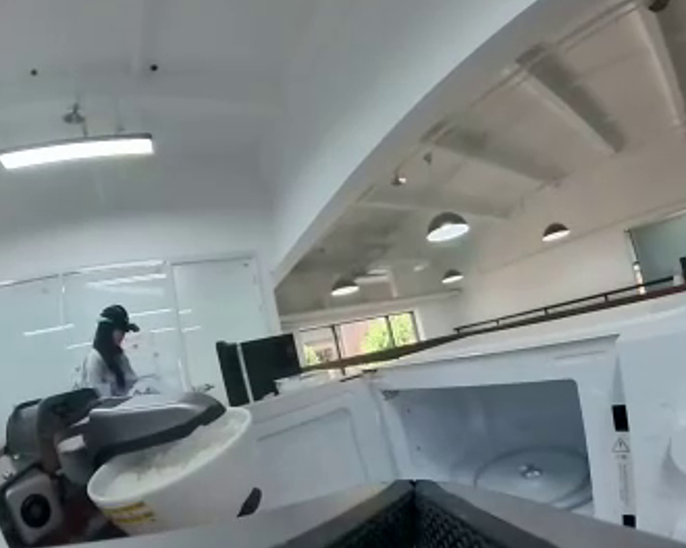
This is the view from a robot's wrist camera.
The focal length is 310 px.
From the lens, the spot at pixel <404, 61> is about 1552 millimeters away.
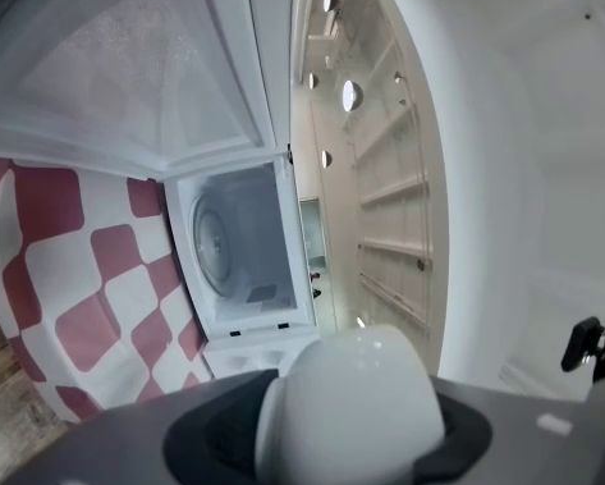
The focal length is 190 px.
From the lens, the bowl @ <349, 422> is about 57 millimeters away.
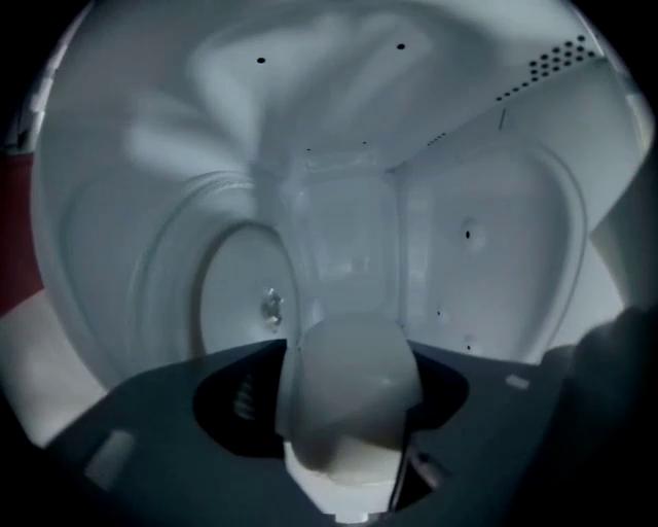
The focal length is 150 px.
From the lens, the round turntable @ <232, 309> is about 94 millimeters away.
